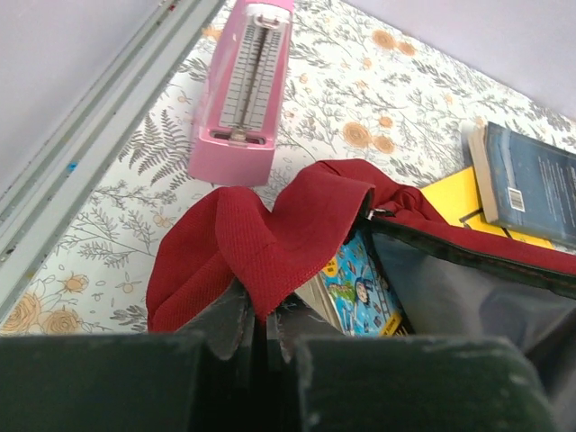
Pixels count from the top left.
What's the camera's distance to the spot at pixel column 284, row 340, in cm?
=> approximately 7.4 centimetres
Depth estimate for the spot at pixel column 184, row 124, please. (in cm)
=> approximately 45.3 centimetres
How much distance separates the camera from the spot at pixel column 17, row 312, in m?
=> approximately 0.329 metres
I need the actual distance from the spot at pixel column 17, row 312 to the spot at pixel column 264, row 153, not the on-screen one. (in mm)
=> approximately 272 millimetres
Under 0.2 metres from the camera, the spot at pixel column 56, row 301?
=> nope
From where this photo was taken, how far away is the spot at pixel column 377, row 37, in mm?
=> approximately 615 millimetres
